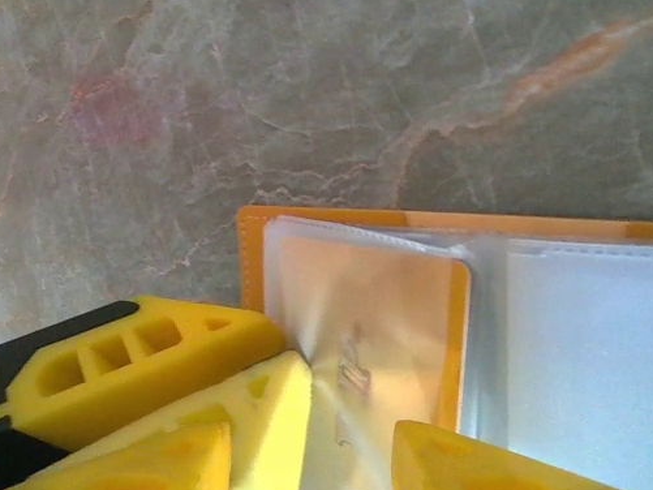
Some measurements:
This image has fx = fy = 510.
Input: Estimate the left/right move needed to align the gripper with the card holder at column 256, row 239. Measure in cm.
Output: 1.7 left
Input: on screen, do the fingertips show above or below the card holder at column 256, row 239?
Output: below
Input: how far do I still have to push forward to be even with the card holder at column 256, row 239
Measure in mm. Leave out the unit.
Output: 70
